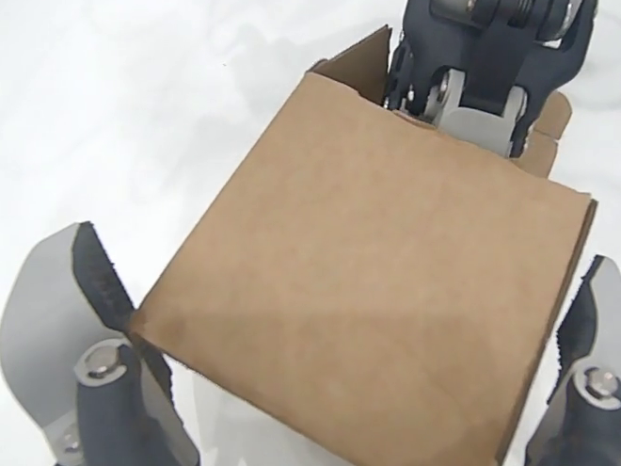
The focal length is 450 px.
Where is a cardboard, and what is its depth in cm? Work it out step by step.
Pixel: (373, 281)
Edges: (247, 157), (549, 334)
Span in pixels = √((549 − 247)² + (334 − 157)²) = 350 px
True span ≈ 8.0 cm
Depth = focal length × true span ÷ span in pixels = 450 × 8.0 ÷ 350 = 10.3 cm
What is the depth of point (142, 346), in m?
0.090
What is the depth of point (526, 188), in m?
0.107
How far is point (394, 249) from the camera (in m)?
0.100
